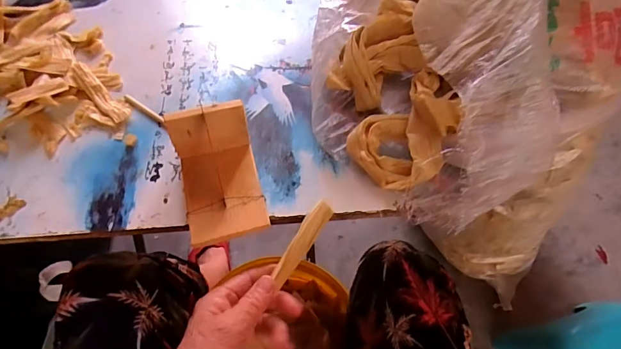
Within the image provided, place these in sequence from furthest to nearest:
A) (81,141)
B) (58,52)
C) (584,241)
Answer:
1. (584,241)
2. (58,52)
3. (81,141)

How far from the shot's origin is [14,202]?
383mm

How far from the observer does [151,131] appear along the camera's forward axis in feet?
1.411

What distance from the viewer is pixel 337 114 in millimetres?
439

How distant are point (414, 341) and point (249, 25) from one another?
17.58 inches

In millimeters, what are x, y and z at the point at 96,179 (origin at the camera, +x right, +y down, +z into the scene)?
(-216, 5, 396)

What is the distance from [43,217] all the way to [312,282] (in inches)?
15.44

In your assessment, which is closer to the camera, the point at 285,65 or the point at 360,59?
the point at 360,59

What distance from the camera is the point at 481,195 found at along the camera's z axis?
358 mm

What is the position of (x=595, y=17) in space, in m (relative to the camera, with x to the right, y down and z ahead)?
(0.291, -0.160, 0.400)

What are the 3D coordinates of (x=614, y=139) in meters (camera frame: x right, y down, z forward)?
(0.785, -0.092, 1.012)

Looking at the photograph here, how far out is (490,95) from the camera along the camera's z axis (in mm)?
325

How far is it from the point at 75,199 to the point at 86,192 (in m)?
0.012

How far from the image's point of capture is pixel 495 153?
348 millimetres

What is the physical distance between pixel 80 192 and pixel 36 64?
18.1 cm

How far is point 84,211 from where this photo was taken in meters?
0.380

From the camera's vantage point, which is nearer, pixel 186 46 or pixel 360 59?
pixel 360 59

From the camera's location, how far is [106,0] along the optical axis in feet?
1.823

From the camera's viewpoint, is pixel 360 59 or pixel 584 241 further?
pixel 584 241

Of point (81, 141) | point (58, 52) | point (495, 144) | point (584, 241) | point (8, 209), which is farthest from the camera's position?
point (584, 241)

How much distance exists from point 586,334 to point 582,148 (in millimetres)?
359

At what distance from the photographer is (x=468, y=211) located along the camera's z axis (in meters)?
0.365

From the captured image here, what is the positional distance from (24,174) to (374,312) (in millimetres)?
413
